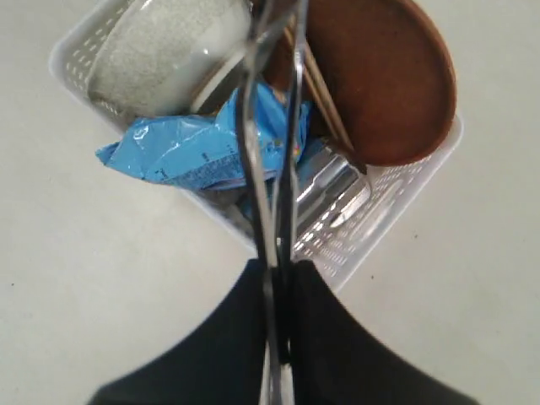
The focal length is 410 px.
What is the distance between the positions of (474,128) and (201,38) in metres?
0.238

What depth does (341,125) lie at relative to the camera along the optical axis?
27.3 centimetres

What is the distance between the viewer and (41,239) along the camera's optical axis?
0.308 meters

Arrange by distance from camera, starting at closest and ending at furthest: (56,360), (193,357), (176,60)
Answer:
(193,357) → (176,60) → (56,360)

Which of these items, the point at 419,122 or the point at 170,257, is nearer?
the point at 419,122

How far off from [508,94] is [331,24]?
19.3cm

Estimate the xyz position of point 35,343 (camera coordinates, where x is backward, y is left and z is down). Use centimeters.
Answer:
(-30.0, 16.7, 11.3)

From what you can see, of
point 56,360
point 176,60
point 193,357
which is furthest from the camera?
point 56,360

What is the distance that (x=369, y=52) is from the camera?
0.232m

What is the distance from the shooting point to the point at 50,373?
298mm

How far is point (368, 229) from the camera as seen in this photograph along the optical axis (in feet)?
1.064

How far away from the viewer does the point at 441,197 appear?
33.0 cm

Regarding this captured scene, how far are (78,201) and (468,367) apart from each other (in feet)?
1.042

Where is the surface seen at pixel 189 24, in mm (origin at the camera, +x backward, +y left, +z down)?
(-213, 41, -82)

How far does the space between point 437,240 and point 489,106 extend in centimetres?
11.9

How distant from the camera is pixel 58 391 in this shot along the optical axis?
297mm

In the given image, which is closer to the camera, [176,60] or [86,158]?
[176,60]

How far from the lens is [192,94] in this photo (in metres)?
0.229

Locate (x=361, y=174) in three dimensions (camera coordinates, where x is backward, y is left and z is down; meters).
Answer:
(-0.264, -0.059, -0.007)

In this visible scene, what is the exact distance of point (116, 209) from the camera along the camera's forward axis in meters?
0.314

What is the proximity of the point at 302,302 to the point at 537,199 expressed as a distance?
32.0 centimetres

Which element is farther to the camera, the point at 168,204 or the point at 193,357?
the point at 168,204

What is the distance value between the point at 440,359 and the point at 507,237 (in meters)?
0.108
